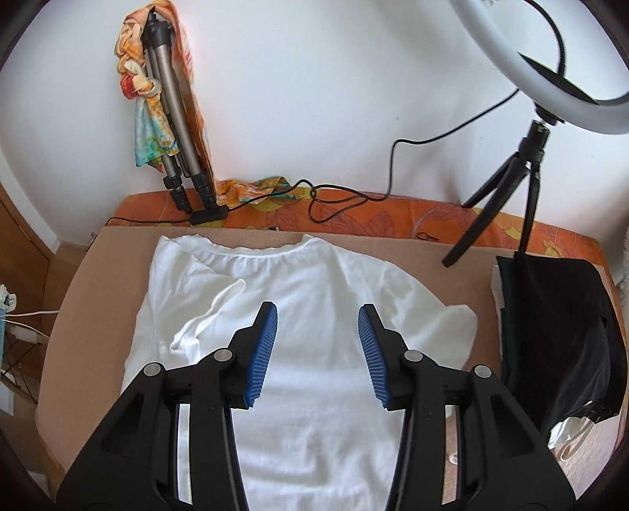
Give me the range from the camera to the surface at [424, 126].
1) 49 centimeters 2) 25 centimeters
2) 25 centimeters
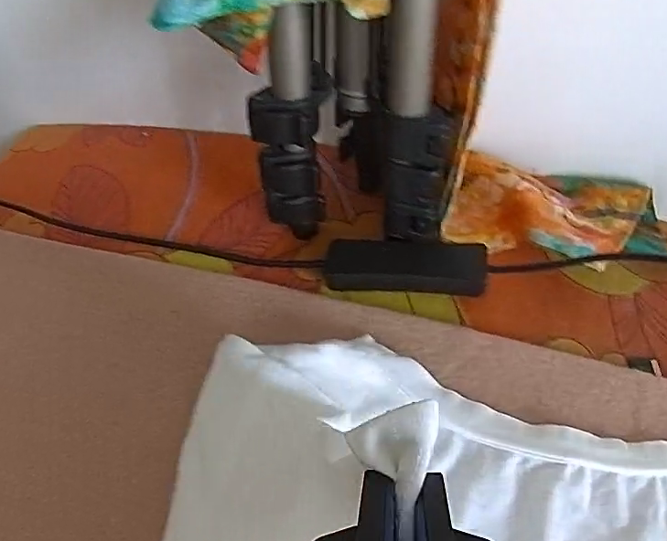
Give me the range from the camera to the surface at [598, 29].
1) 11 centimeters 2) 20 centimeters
2) 20 centimeters
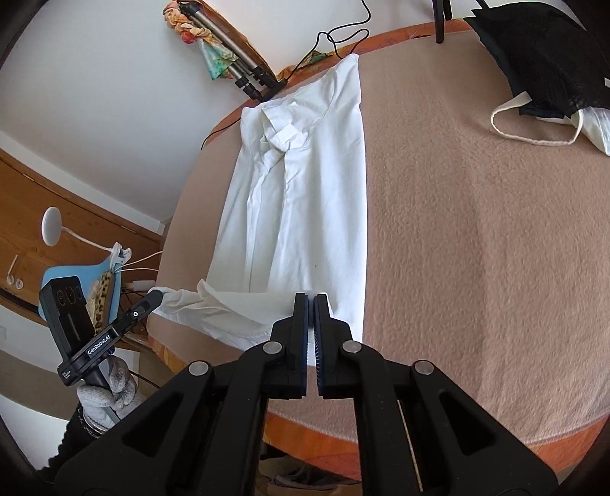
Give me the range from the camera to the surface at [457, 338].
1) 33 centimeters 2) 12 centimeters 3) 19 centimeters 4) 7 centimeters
2) 12 centimeters
